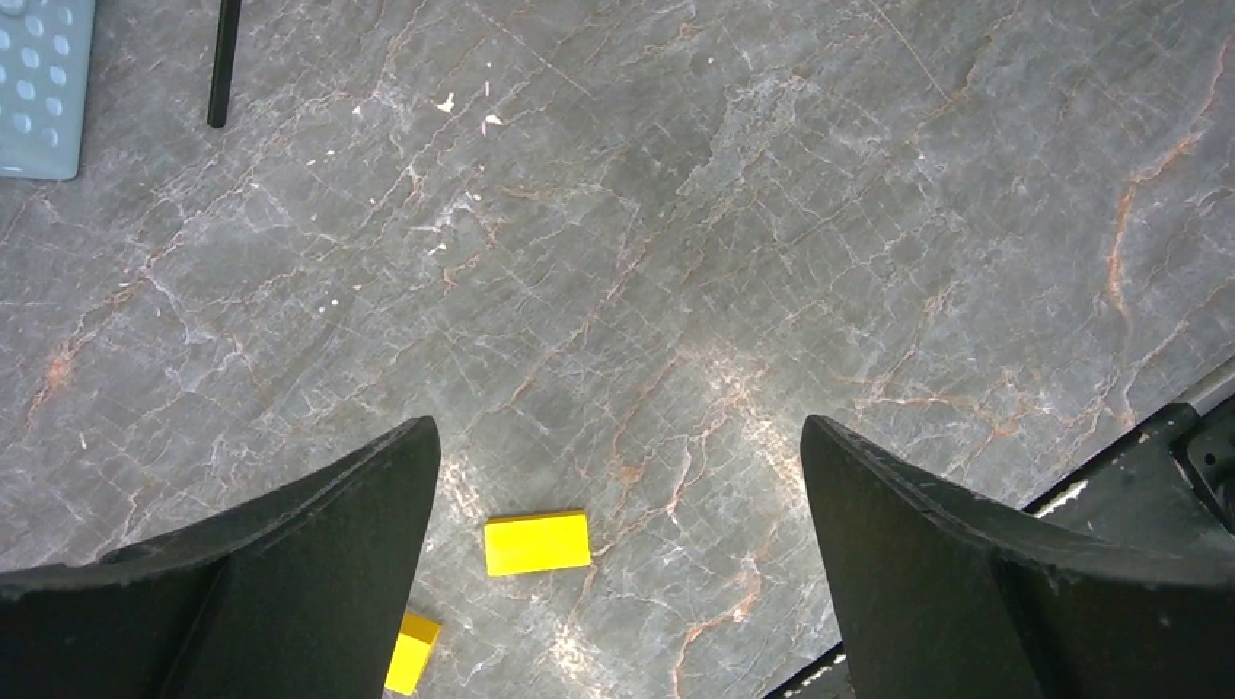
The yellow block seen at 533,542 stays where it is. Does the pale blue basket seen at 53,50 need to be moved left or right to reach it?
right
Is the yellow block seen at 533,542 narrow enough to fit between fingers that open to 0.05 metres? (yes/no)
yes
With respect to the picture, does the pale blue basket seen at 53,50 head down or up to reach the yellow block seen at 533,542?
down
